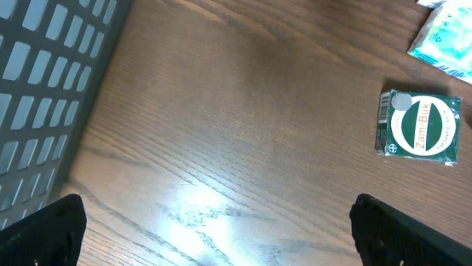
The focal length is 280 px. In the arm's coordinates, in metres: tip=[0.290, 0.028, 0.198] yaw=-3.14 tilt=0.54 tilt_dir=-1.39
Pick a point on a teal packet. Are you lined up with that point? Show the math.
Teal packet: pixel (448, 43)
Going straight down, the gripper lands at: (234, 159)
Error right in the picture ≈ 0.198 m
Error up in the picture ≈ 0.112 m
Picture right, in the arm's axes = (cos(yaw), sin(yaw)) = (cos(-3.14), sin(-3.14)) = (-1.000, -0.002)
Picture up, in the arm's axes = (-sin(yaw), cos(yaw)) = (0.002, -1.000)
Move = error right * picture right + error up * picture up = 0.198 * (-1.000, -0.002) + 0.112 * (0.002, -1.000) = (-0.198, -0.112) m
Goal = tip + move = (0.290, 0.028) + (-0.198, -0.112) = (0.092, -0.084) m
Distance to move = sqrt((-0.198)^2 + (-0.112)^2) = 0.227 m
Lined up (within 0.02 m)? 0.227 >= 0.02, so no
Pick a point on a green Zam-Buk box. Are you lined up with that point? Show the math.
Green Zam-Buk box: pixel (418, 116)
Going straight down, the gripper lands at: (234, 159)
Error right in the picture ≈ 0.173 m
Error up in the picture ≈ 0.046 m
Picture right, in the arm's axes = (cos(yaw), sin(yaw)) = (cos(-3.14), sin(-3.14)) = (-1.000, -0.002)
Picture up, in the arm's axes = (-sin(yaw), cos(yaw)) = (0.002, -1.000)
Move = error right * picture right + error up * picture up = 0.173 * (-1.000, -0.002) + 0.046 * (0.002, -1.000) = (-0.173, -0.046) m
Goal = tip + move = (0.290, 0.028) + (-0.173, -0.046) = (0.117, -0.018) m
Distance to move = sqrt((-0.173)^2 + (-0.046)^2) = 0.179 m
Lined up (within 0.02 m)? 0.179 >= 0.02, so no
